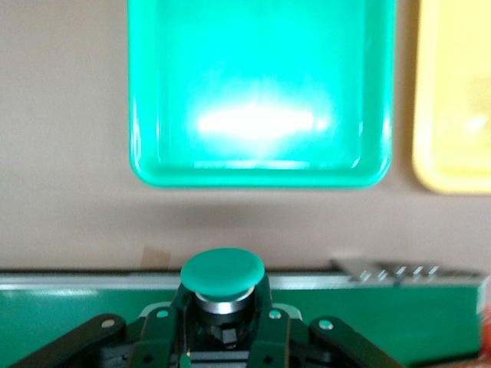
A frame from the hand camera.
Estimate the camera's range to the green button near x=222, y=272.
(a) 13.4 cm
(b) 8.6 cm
a

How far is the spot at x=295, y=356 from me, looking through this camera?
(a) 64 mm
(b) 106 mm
b

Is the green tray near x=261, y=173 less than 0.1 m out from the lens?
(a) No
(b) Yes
a

